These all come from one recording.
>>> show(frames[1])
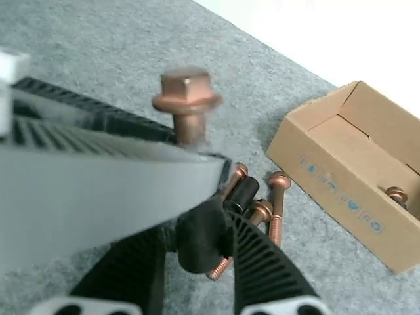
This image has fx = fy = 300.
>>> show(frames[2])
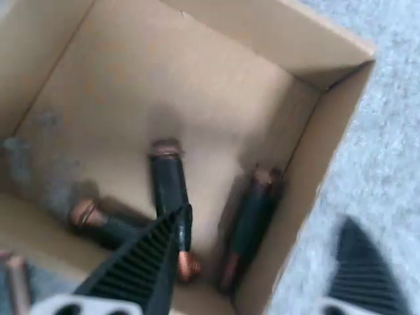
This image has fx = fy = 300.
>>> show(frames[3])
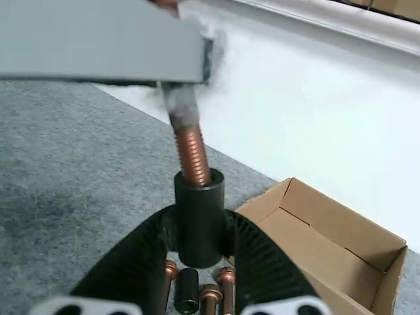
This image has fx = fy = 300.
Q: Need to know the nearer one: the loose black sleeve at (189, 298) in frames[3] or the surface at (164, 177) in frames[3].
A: the loose black sleeve at (189, 298) in frames[3]
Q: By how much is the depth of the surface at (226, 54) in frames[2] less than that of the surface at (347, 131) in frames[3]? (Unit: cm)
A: 24.1 centimeters
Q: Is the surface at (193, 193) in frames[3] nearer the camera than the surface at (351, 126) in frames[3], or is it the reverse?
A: the surface at (193, 193) in frames[3]
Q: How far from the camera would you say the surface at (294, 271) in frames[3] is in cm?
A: roughly 8.8 centimeters
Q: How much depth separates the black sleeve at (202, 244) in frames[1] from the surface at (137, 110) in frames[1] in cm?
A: roughly 18.0 centimeters
